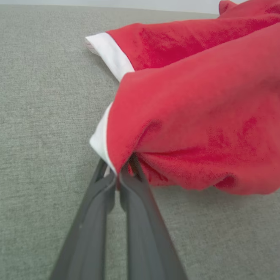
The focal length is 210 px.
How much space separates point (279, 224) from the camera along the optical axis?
15.0 centimetres

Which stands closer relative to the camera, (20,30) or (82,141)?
(82,141)

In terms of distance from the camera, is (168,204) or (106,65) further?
(106,65)

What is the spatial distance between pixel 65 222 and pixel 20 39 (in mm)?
192

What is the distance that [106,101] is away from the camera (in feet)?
0.550

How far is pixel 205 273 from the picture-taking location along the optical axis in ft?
0.392

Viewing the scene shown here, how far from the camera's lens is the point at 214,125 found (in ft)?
0.417

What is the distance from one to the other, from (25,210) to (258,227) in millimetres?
145

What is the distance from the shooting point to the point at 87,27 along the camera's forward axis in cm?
24.3

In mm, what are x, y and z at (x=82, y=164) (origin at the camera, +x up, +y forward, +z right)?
(-16, 134, -38)

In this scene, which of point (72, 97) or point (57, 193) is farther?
point (72, 97)

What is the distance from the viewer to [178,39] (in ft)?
0.594

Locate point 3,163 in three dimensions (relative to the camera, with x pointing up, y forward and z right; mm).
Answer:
(-15, 120, -85)

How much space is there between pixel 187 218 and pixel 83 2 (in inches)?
19.53

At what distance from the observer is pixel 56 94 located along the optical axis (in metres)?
0.160

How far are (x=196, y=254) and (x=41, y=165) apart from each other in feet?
0.345

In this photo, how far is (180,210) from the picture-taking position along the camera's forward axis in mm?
135
